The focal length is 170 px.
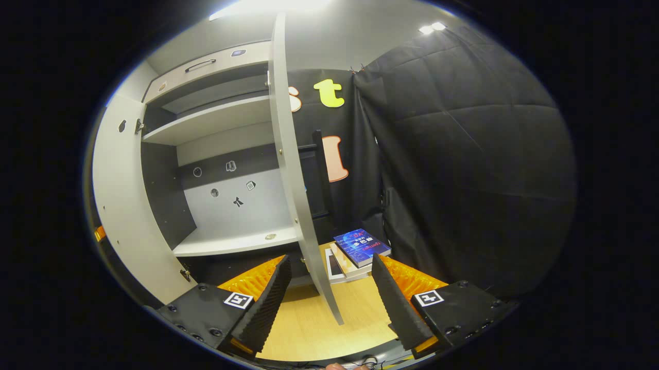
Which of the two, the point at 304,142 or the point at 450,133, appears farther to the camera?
the point at 304,142

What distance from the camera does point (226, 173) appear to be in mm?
593

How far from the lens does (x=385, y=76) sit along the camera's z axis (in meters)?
0.702

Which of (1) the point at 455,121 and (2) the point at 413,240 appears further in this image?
(2) the point at 413,240

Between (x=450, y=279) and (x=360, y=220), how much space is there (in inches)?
30.64

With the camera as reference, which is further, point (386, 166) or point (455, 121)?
point (386, 166)

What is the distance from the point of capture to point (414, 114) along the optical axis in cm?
64.9

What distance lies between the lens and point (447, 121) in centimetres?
49.7

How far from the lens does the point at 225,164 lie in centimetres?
58.5

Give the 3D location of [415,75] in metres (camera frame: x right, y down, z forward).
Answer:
(0.401, -0.611, 0.528)

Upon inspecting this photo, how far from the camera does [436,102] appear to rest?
1.641 ft

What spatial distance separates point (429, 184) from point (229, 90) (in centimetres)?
96.9

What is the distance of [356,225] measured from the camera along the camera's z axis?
1.098 metres

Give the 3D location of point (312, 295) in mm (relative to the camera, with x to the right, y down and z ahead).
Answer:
(-81, 524, 575)

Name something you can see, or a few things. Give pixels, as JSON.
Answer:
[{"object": "wooden floor", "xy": [319, 329]}]

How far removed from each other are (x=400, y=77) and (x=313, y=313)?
1.293 m

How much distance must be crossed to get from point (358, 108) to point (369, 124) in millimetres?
159

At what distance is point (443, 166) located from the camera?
613 mm
